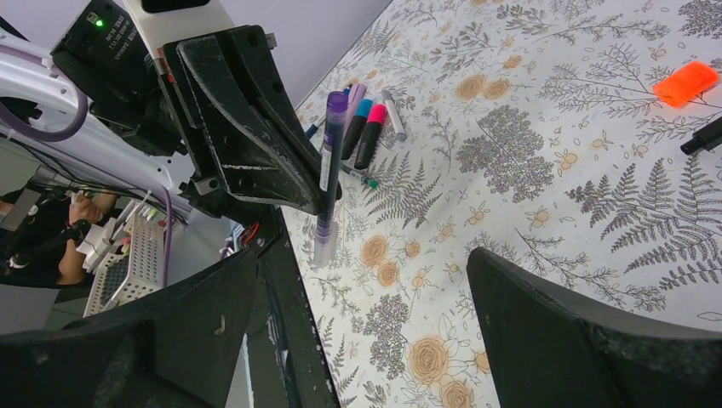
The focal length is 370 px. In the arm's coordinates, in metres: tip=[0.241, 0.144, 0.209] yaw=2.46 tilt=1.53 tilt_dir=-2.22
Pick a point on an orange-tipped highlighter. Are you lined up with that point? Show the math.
Orange-tipped highlighter: pixel (693, 80)
Spot straight below the gripper: (540, 358)
Gap right in the picture: about 0.172 m
Gap up in the picture: about 0.173 m
Picture right, in the arm's axes = (cos(yaw), sin(yaw)) = (cos(2.46), sin(2.46)) = (-0.777, 0.630)
Picture up, in the arm's axes = (-sin(yaw), cos(yaw)) = (-0.630, -0.777)
Move = gap right * picture right + gap up * picture up = 0.172 * (-0.777, 0.630) + 0.173 * (-0.630, -0.777) = (-0.243, -0.026) m
Target = tip + move = (0.241, 0.144) + (-0.243, -0.026) = (-0.002, 0.118) m
Distance to move = sqrt((-0.243)^2 + (-0.026)^2) = 0.244 m
Lined up (within 0.02 m)? 0.244 >= 0.02, so no
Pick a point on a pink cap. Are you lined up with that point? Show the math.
Pink cap: pixel (377, 116)
Spot straight below the gripper: (540, 358)
Gap right in the picture: about -0.130 m
Gap up in the picture: about 0.363 m
Picture right, in the arm's axes = (cos(yaw), sin(yaw)) = (cos(2.46), sin(2.46)) = (-0.777, 0.630)
Picture up, in the arm's axes = (-sin(yaw), cos(yaw)) = (-0.630, -0.777)
Move = gap right * picture right + gap up * picture up = -0.130 * (-0.777, 0.630) + 0.363 * (-0.630, -0.777) = (-0.128, -0.364) m
Target = tip + move = (0.241, 0.144) + (-0.128, -0.364) = (0.113, -0.220) m
Distance to move = sqrt((-0.128)^2 + (-0.364)^2) = 0.386 m
Lined up (within 0.02 m)? 0.386 >= 0.02, so no
